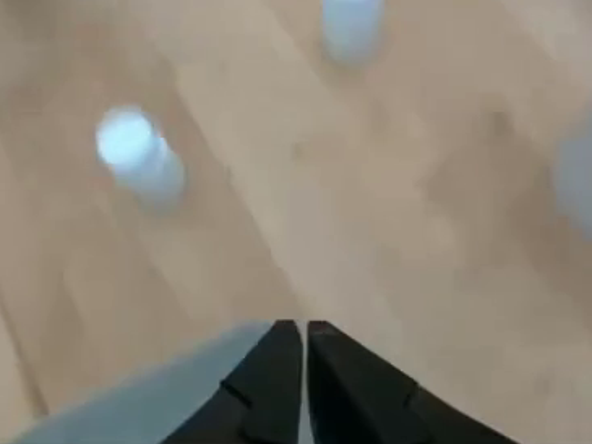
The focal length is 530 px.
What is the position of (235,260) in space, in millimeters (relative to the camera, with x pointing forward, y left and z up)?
(358, 42, -27)

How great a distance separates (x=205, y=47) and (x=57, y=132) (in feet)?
0.438

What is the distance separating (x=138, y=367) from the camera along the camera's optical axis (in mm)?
340

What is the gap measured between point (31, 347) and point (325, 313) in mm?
206

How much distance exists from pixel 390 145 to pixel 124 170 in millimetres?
183

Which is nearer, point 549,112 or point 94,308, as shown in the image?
point 94,308

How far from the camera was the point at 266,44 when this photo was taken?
40.9 cm

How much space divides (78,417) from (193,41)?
0.961ft

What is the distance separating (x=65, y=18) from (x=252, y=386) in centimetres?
44.9

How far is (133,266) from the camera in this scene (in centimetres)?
36.1

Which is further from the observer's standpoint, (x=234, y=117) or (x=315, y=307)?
(x=234, y=117)

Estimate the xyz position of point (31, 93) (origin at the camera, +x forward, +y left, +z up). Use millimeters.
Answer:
(410, 215, 105)

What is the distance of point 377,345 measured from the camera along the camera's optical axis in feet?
1.104

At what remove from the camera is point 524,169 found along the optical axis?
1.202 ft

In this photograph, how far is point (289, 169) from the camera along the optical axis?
0.377m

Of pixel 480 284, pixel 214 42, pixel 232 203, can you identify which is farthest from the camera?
pixel 214 42

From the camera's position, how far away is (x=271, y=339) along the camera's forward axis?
9.2 cm

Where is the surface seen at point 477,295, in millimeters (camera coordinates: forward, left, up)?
(343, -115, -48)

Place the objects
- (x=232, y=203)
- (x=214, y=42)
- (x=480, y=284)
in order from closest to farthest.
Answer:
(x=480, y=284)
(x=232, y=203)
(x=214, y=42)

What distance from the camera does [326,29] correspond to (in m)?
0.386

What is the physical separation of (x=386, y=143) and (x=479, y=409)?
18.4 cm

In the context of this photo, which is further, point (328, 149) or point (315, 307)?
point (328, 149)

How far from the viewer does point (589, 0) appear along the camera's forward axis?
1.318ft
